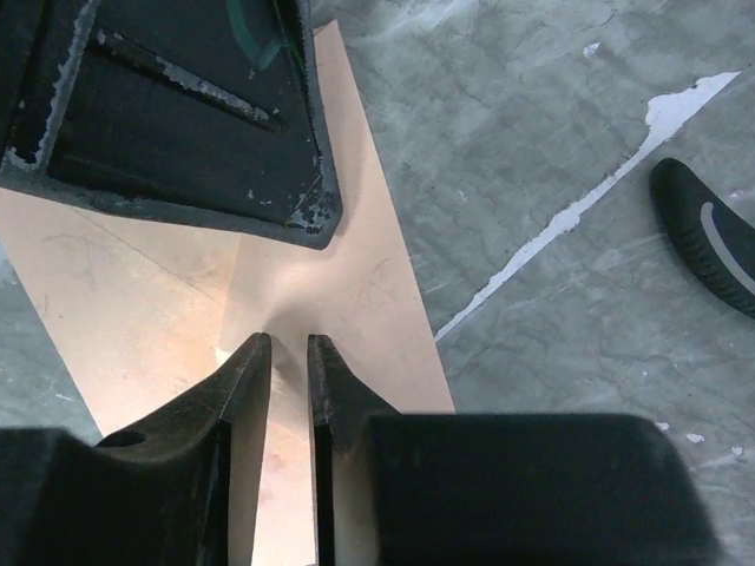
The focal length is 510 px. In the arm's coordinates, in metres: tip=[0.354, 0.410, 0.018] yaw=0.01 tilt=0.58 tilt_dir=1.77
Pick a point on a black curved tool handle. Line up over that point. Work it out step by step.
Black curved tool handle: at (731, 261)
Where the gripper would land: (291, 339)
Error right in the picture ≈ 0.110 m
Error up in the picture ≈ 0.030 m
Picture right, in the arm's axes = (cos(yaw), sin(yaw)) = (cos(0.01), sin(0.01)) = (1.000, 0.010)
Picture up, in the arm's axes = (-sin(yaw), cos(yaw)) = (-0.010, 1.000)
Move = error right * picture right + error up * picture up = 0.110 * (1.000, 0.010) + 0.030 * (-0.010, 1.000) = (0.110, 0.031) m
New position = tip + move = (0.354, 0.410) + (0.110, 0.031) = (0.464, 0.441) m
Distance to move = sqrt(0.110^2 + 0.031^2) = 0.114 m
Lined up already (within 0.02 m)? 0.114 >= 0.02, so no
